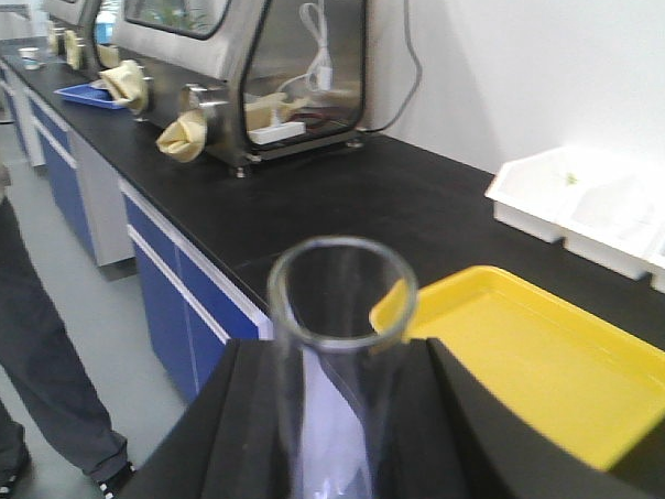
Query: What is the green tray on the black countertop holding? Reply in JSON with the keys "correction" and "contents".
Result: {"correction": "The tray is yellow, not green", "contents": "nothing visible"}
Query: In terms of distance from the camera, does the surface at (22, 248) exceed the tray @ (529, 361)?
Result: yes
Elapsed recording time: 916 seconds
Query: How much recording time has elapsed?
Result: The elapsed recording time is 916 seconds.
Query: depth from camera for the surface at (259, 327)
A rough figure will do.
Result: The surface at (259, 327) sits about 37 inches away.
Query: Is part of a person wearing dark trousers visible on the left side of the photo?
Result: Yes, at the left edge.
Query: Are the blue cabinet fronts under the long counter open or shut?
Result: The blue cabinet fronts are shut.
